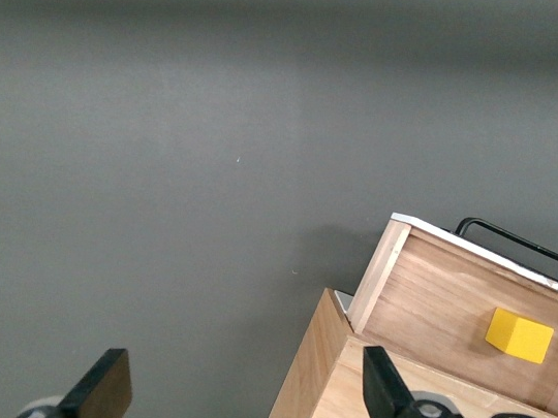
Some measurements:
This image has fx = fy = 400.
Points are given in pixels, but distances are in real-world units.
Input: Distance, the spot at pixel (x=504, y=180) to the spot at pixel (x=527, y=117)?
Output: approximately 4.1 in
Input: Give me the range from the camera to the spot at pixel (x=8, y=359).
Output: approximately 26.6 in
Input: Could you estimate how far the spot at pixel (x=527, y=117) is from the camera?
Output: approximately 25.1 in
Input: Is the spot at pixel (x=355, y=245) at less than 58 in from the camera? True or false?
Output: true
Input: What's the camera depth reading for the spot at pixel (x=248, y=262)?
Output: approximately 26.0 in
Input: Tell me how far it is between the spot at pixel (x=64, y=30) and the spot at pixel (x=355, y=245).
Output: approximately 22.5 in
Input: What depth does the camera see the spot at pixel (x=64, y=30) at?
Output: approximately 24.6 in
